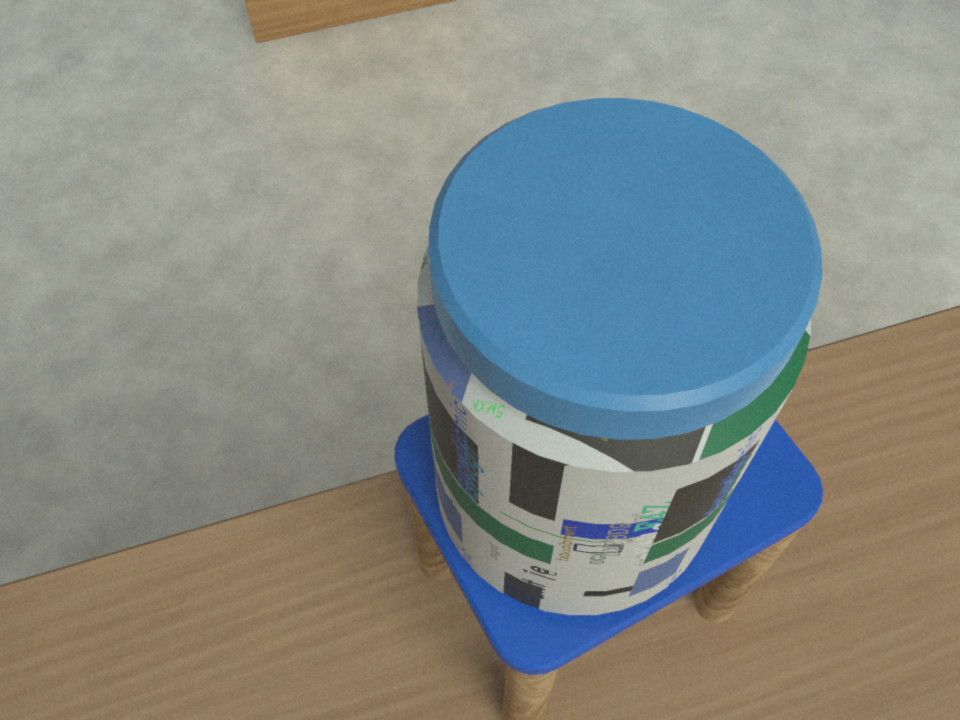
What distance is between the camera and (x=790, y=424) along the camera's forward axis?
42.0 centimetres

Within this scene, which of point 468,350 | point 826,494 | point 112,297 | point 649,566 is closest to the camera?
point 468,350

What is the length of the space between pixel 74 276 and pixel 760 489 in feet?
3.68

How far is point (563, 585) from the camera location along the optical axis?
236mm

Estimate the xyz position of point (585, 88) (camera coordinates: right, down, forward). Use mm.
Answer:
(155, -399, 1383)

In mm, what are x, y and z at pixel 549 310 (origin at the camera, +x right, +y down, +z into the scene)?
(12, -9, 169)

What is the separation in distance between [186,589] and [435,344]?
24.5 centimetres

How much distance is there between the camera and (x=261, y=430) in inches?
43.24

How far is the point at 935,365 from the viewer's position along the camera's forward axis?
43.5 cm

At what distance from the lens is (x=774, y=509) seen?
10.96 inches

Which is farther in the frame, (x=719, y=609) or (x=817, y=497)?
(x=719, y=609)

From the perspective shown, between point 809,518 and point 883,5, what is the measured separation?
1.44 m

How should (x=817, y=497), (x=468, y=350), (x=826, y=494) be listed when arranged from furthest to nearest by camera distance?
(x=826, y=494)
(x=817, y=497)
(x=468, y=350)

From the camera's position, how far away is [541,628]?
0.855 feet

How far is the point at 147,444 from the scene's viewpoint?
1.09 metres

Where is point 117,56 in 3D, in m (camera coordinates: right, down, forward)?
(-0.548, -0.459, 1.421)

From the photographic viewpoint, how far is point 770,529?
0.903 feet

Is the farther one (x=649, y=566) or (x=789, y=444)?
(x=789, y=444)

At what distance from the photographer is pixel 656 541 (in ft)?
0.69

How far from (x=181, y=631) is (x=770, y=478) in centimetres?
23.7

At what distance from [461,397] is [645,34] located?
1.38 meters

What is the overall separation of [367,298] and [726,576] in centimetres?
90.2

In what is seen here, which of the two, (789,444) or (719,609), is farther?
(719,609)
